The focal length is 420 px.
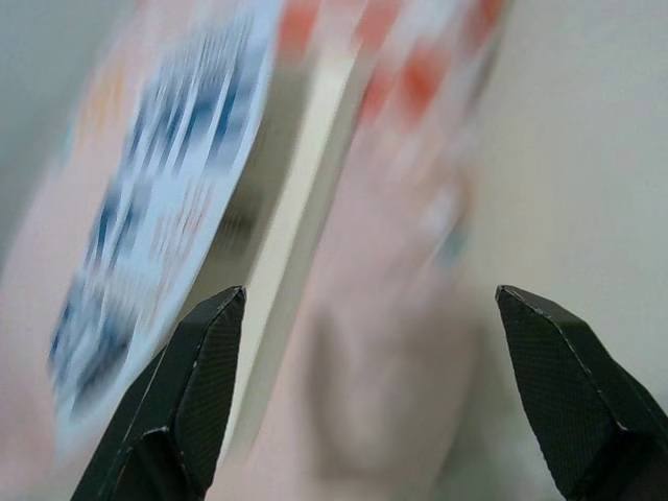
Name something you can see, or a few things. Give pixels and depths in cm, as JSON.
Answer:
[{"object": "book", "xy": [157, 208], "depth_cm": 19.9}, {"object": "pillow", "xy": [407, 262], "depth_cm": 20.1}]

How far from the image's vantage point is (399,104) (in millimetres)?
216

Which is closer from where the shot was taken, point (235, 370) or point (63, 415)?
point (235, 370)

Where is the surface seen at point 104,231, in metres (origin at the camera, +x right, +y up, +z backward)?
(-0.120, 0.007, -0.220)

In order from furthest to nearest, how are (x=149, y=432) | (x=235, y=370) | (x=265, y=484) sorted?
(x=265, y=484) → (x=235, y=370) → (x=149, y=432)

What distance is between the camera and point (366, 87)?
211 millimetres

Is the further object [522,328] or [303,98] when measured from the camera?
[303,98]

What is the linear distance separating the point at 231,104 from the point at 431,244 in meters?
0.117

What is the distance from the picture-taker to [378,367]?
0.601 feet

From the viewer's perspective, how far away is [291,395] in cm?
17.2

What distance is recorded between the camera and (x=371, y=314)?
0.615 ft

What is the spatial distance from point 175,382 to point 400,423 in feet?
0.441

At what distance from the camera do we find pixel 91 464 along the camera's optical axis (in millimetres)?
62

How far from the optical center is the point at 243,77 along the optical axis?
0.643ft

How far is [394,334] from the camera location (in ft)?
0.624

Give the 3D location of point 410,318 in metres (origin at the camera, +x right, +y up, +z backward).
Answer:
(0.035, -0.034, -0.197)

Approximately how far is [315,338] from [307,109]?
10.7 centimetres

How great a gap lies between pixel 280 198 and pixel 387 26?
0.382 feet
